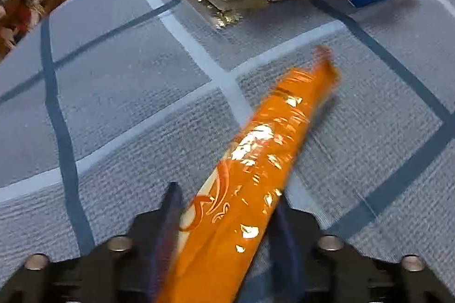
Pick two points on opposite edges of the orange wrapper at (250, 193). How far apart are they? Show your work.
Physical span ≈ 2.9 cm
Opposite edges: (210, 175), (277, 206)
Span in the image = √((277 − 210)² + (206 − 175)²) = 74 px
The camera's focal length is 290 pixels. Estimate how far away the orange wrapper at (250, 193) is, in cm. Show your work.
Depth = focal length × physical span ÷ span in the image = 290 × 2.9 ÷ 74 = 11.4 cm
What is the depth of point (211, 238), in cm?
9.6
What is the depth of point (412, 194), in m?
0.114
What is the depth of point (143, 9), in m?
0.224
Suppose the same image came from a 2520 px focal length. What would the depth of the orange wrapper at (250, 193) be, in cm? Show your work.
Depth = focal length × physical span ÷ span in the image = 2520 × 2.9 ÷ 74 = 98.8 cm
